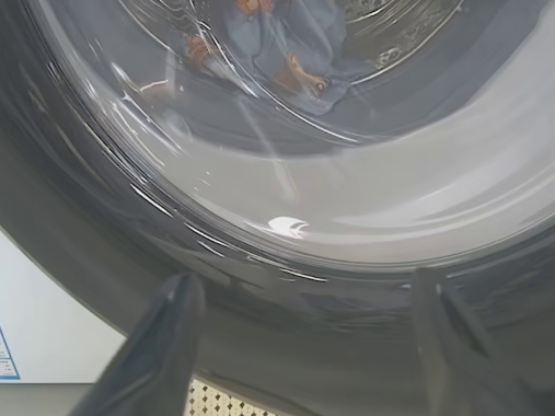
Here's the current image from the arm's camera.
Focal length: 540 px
Operator: Distance of pixel (390, 89) from the lens, in cm?
Robot: Around 38.4 cm.
Operator: Could you check which is nearer to the camera, pixel (68, 228) or pixel (350, 157)?
Robot: pixel (68, 228)
Operator: If I'm looking through this camera, how far away is pixel (314, 161), in cm?
Robot: 39.7 cm or so.
Operator: What's the distance from my viewpoint to pixel (383, 128), in cm?
Robot: Roughly 38.7 cm from the viewpoint.
Operator: How far does pixel (288, 37) lie from the point of view of this shot, in cm?
Robot: It's 40.1 cm away.
Operator: Are the camera and pixel (335, 2) separated by more than 81 cm? (Y/N)
Robot: N.
Operator: Roughly how far is pixel (350, 157) from pixel (68, 228) in the actual scene, in cm?
Robot: I'd say 19.8 cm.
Operator: Could you tell me how far apart pixel (390, 89) and pixel (288, 37) really are, in cm?
Robot: It comes to 8.7 cm.
